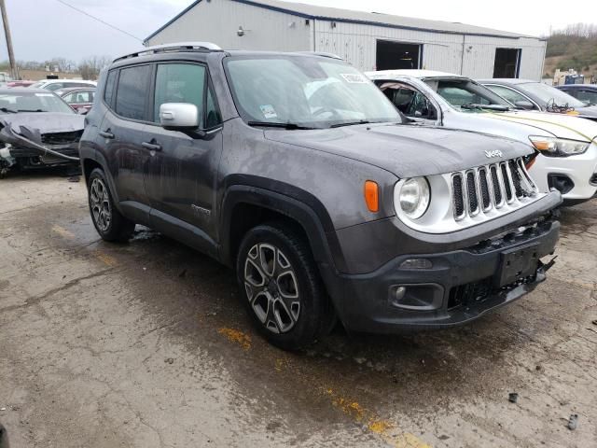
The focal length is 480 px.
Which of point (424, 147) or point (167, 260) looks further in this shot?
point (167, 260)

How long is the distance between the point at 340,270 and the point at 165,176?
193 cm

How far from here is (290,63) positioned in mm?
3805

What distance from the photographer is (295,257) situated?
9.12 feet

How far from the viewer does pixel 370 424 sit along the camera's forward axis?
2500 mm

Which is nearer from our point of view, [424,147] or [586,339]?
[424,147]

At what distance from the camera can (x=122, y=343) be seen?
332cm

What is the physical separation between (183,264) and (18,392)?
2.07m

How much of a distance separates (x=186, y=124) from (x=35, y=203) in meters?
5.35

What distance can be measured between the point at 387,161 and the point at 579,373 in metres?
1.78

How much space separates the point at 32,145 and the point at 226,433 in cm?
810

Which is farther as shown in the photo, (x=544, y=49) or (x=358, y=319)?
(x=544, y=49)

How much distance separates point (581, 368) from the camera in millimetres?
2961

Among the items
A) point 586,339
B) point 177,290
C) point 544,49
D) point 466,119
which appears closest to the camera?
point 586,339

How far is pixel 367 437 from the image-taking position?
241 centimetres

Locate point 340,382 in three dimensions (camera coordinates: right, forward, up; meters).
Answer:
(0.25, 2.85, -0.93)

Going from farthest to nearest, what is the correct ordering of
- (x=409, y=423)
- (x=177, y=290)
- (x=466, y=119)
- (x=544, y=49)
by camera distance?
(x=544, y=49), (x=466, y=119), (x=177, y=290), (x=409, y=423)

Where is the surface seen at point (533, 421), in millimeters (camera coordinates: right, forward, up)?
(1214, 2498, -1021)

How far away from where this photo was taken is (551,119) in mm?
5895

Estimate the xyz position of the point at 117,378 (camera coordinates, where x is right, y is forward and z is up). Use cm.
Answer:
(-110, 292, -93)

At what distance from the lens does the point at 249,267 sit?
320 centimetres

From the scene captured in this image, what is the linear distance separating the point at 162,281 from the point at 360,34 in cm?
1650

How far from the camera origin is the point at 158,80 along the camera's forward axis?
4.15 m
